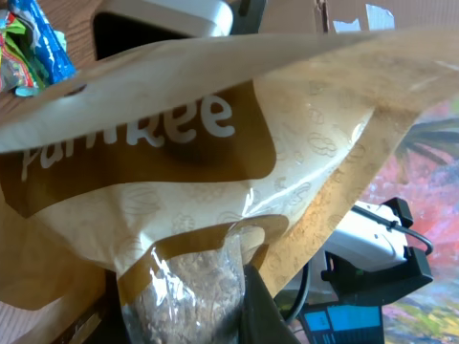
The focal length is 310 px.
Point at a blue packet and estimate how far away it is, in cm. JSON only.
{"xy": [51, 62], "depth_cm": 42.8}
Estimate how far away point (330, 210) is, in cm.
10.0
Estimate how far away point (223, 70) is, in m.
0.077
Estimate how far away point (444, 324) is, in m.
1.568
